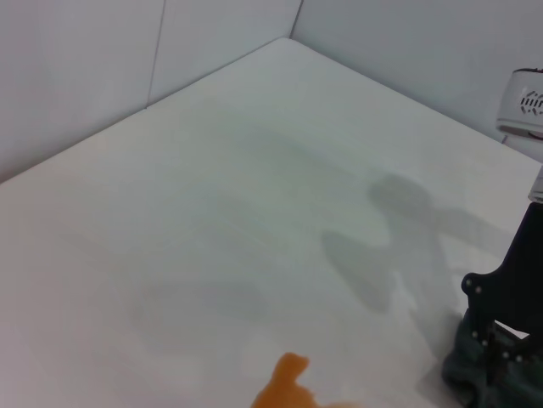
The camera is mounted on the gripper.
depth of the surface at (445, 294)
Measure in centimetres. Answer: Roughly 51.5 cm
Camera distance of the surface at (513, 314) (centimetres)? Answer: Roughly 37.9 cm
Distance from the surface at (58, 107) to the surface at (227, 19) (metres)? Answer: Roughly 0.279 m
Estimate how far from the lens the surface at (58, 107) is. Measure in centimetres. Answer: Roughly 47.5 cm
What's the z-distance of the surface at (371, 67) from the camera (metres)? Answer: Roughly 0.865 m
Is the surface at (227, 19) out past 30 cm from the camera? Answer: Yes
